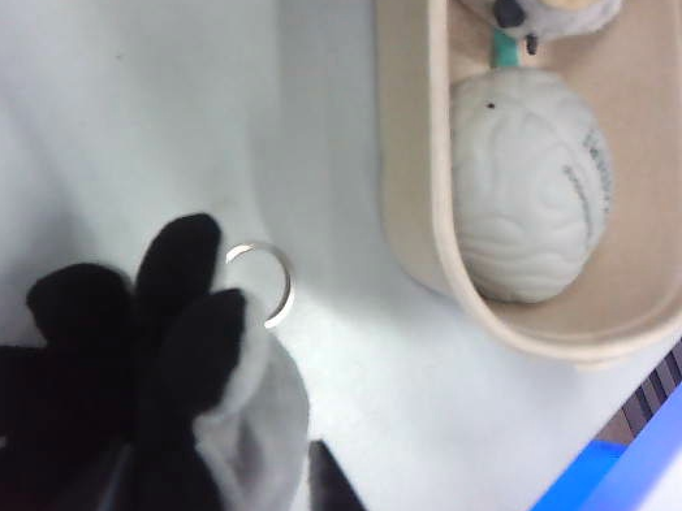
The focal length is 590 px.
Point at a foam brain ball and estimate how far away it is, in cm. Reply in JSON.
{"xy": [532, 169], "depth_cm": 15.7}
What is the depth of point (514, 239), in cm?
16.3
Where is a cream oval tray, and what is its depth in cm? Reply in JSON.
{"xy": [622, 306], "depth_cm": 18.7}
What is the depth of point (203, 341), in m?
0.098
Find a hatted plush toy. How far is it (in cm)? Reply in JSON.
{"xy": [165, 371], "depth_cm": 9.8}
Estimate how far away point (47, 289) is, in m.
0.133
